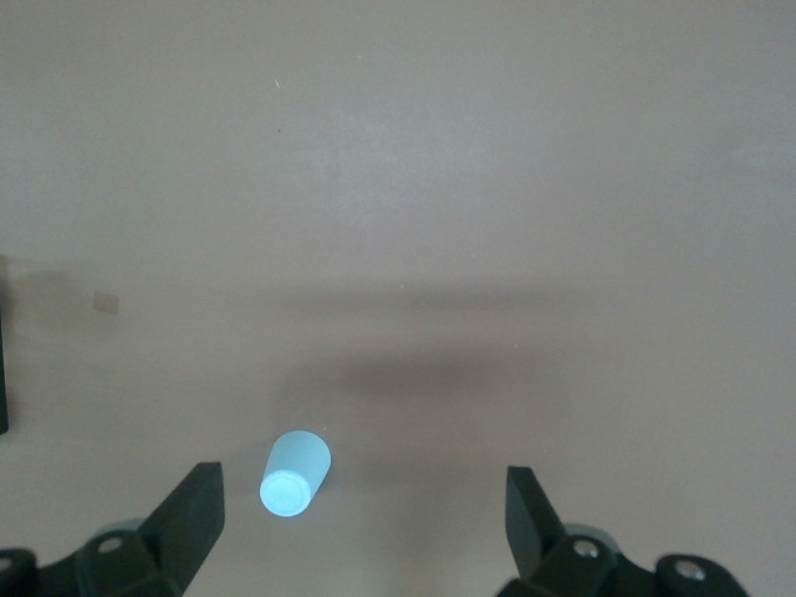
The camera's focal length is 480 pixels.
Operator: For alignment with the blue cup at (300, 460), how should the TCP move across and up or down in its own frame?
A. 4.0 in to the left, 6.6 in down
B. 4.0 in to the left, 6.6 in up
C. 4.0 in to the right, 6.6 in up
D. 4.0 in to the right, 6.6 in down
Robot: A
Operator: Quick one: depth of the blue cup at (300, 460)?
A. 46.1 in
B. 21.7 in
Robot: B
